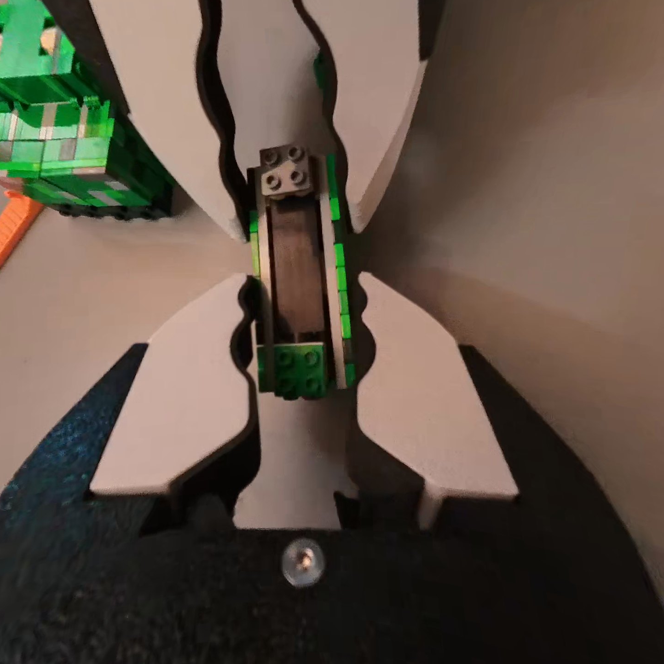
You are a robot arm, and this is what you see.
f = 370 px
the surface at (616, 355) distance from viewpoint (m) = 0.159
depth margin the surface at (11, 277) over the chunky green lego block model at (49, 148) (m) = 0.055
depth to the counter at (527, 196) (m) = 0.165
